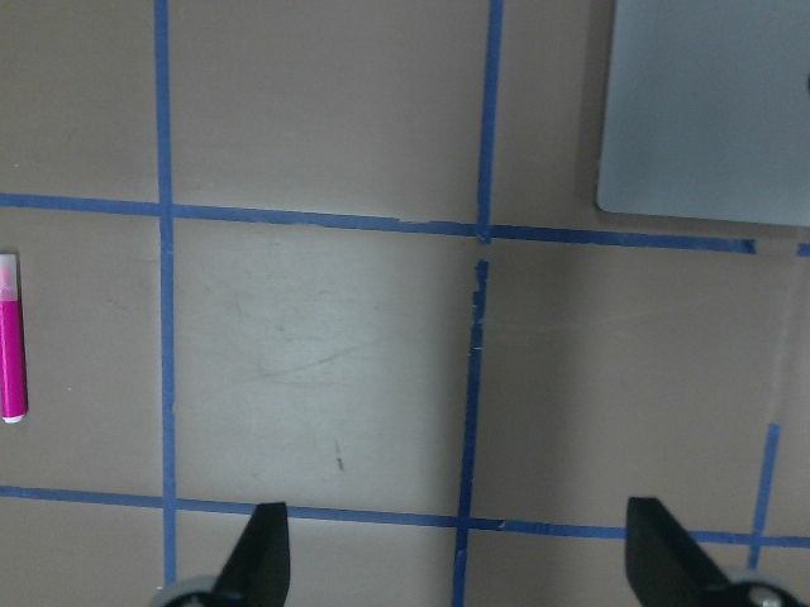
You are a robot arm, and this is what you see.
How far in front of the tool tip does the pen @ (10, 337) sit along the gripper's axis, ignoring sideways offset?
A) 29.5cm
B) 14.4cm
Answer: A
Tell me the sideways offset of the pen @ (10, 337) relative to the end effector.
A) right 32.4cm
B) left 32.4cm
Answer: B
